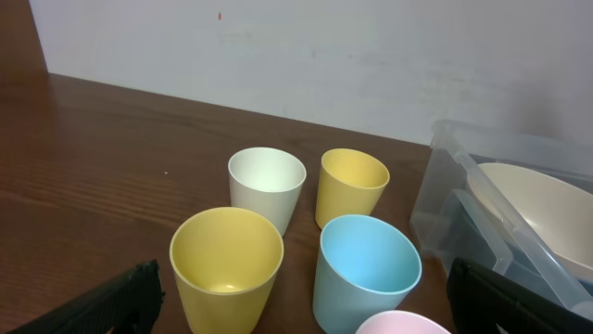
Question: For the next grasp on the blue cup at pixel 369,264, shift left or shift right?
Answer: right

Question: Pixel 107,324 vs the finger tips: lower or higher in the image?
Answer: lower

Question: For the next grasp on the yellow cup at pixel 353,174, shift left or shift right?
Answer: right

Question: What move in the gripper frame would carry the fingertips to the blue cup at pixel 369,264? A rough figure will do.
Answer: 0.06 m to the right / 0.12 m down / 0.13 m forward

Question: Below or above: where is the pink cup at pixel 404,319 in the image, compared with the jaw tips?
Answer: below

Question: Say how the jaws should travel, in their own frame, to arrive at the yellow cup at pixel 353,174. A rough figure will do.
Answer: 0.07 m to the right / 0.10 m down / 0.25 m forward

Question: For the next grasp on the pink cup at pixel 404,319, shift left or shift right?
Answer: right

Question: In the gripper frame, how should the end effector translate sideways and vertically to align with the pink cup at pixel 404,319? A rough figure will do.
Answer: 0.07 m to the right / 0.09 m down

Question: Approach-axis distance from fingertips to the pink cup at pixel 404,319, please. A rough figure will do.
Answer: 0.05 m

